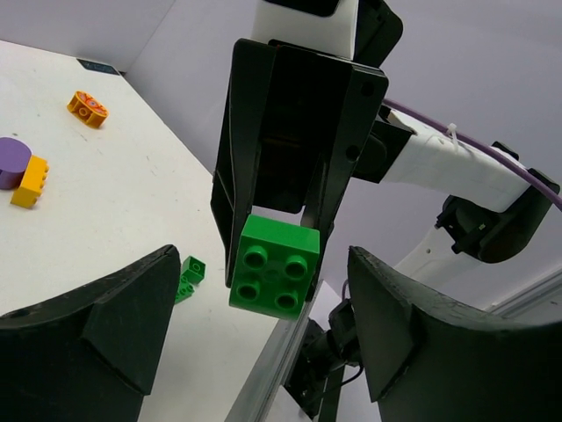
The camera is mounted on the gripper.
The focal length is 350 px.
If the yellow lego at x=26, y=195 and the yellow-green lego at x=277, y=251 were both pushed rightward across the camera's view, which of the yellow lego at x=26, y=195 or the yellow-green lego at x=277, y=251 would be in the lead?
the yellow-green lego
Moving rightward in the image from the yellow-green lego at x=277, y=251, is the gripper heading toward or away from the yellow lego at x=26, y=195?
away from
